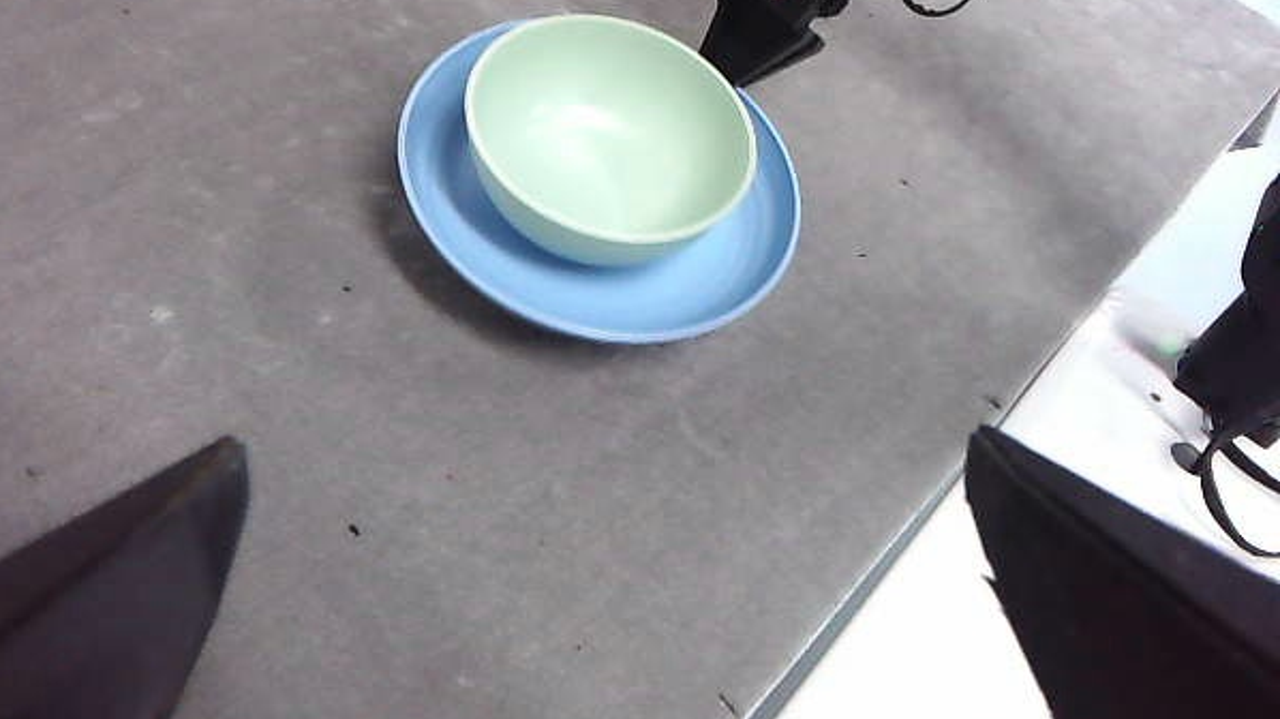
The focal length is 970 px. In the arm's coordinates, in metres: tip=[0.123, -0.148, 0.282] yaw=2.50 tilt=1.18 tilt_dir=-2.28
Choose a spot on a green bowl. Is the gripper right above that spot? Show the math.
Green bowl: pixel (606, 138)
Spot straight below the gripper: below the image
Offset right in the image ≈ 0.034 m
Offset up in the image ≈ 0.352 m
Image right, in the arm's axes = (cos(yaw), sin(yaw)) = (cos(2.50), sin(2.50)) = (-0.801, 0.598)
Image up, in the arm's axes = (-sin(yaw), cos(yaw)) = (-0.598, -0.801)
Move = offset right × image right + offset up × image up = 0.034 × (-0.801, 0.598) + 0.352 × (-0.598, -0.801) = (-0.238, -0.262) m
Goal = tip + move = (0.123, -0.148) + (-0.238, -0.262) = (-0.115, -0.410) m
Length of the move = √((-0.238)² + (-0.262)²) = 0.354 m
Lined up (within 0.02 m)? 0.354 ≥ 0.02, so no
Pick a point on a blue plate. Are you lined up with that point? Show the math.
Blue plate: pixel (662, 298)
Spot straight below the gripper: below the image
Offset right in the image ≈ 0.067 m
Offset up in the image ≈ 0.258 m
Image right, in the arm's axes = (cos(yaw), sin(yaw)) = (cos(2.50), sin(2.50)) = (-0.801, 0.598)
Image up, in the arm's axes = (-sin(yaw), cos(yaw)) = (-0.598, -0.801)
Move = offset right × image right + offset up × image up = 0.067 × (-0.801, 0.598) + 0.258 × (-0.598, -0.801) = (-0.208, -0.167) m
Goal = tip + move = (0.123, -0.148) + (-0.208, -0.167) = (-0.085, -0.315) m
Length of the move = √((-0.208)² + (-0.167)²) = 0.267 m
Lined up (within 0.02 m)? 0.267 ≥ 0.02, so no
